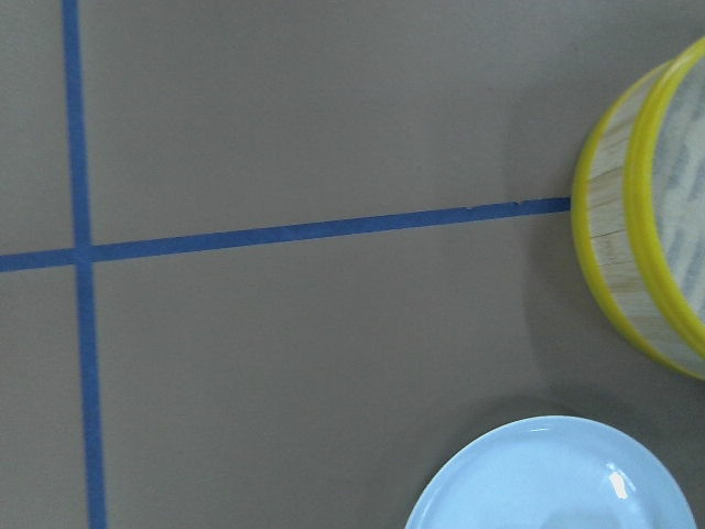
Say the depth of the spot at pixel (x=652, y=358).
32.4 centimetres

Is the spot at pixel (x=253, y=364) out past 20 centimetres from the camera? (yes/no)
Yes

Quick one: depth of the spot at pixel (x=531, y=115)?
33.4 centimetres

